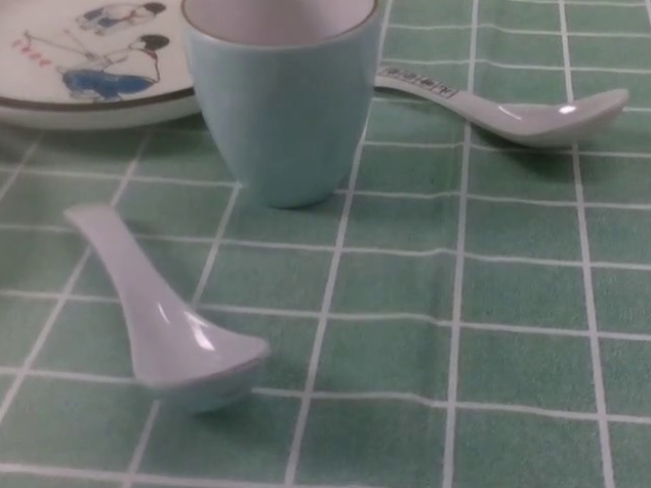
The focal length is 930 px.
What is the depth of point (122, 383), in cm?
31.2
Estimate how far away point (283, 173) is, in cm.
36.7
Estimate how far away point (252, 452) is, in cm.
29.0
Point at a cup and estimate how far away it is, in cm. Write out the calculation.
Pixel: (281, 21)
Edge pixels: (194, 87), (372, 87)
Span in pixels = 372 - 194 = 178 px
Physical span ~ 6.7 cm
Distance from the camera = focal length * physical span / span in pixels = 930 * 6.7 / 178 = 35.0 cm
